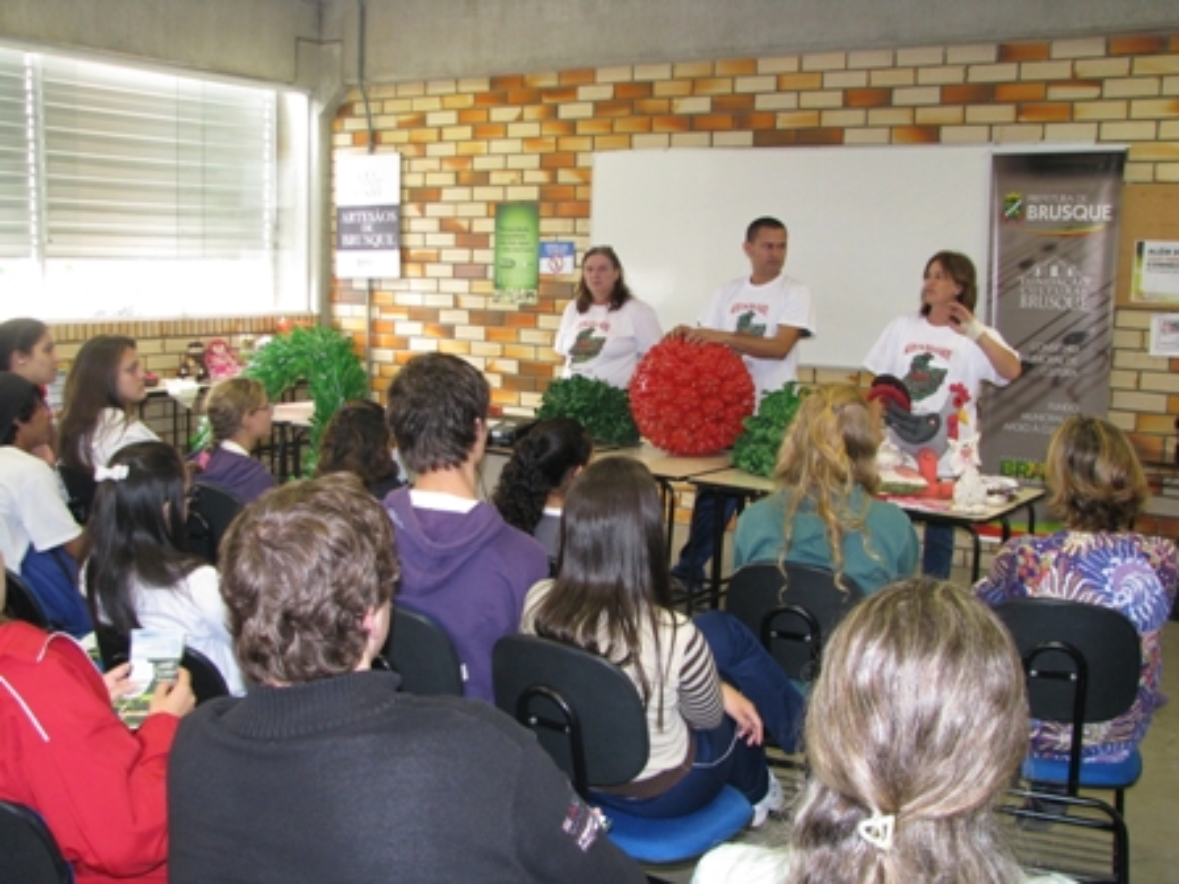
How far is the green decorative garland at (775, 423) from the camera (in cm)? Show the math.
Edge pixels: (791, 381), (750, 473)
True size ≈ 35.6 cm
Size in the image = sqrt((791 - 750)^2 + (473 - 381)^2) = 101 px
Focal length ≈ 1200 px
Distance = focal length * true size / size in the image = 1200 * 35.6 / 101 = 423.0 cm
